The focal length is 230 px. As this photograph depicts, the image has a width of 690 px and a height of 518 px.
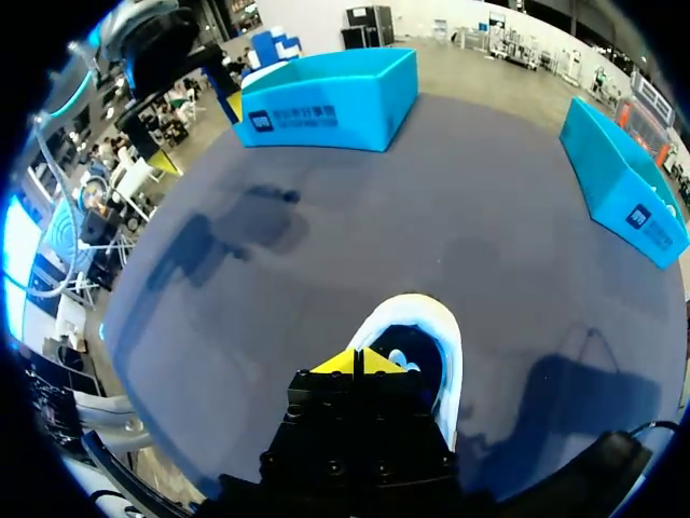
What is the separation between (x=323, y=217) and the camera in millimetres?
307

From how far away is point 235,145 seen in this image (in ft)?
1.57

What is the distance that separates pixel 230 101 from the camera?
0.16m

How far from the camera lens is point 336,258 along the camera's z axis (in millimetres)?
275

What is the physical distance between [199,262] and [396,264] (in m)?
0.31

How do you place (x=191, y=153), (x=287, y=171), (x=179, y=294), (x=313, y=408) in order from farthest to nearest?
(x=191, y=153), (x=287, y=171), (x=179, y=294), (x=313, y=408)

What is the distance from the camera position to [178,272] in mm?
313

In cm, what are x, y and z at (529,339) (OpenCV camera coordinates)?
(19.2, 8.3, 19.4)

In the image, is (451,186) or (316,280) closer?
(316,280)

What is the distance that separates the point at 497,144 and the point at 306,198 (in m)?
0.38

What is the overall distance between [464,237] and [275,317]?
25.0cm

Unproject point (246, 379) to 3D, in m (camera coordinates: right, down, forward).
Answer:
(-0.135, 0.135, 0.220)

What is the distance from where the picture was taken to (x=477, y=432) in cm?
16.2

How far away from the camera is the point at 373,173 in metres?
0.34

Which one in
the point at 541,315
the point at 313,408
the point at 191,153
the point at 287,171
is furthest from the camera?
the point at 191,153

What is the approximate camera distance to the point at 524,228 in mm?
255

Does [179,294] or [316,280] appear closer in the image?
[316,280]

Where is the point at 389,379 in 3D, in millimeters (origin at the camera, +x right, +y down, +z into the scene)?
(12, 47, 85)

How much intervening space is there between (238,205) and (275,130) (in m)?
0.18

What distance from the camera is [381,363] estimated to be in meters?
0.10

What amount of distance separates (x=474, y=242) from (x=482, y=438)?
0.758 ft

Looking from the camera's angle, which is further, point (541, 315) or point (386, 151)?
point (386, 151)

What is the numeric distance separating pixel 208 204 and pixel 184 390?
350 millimetres
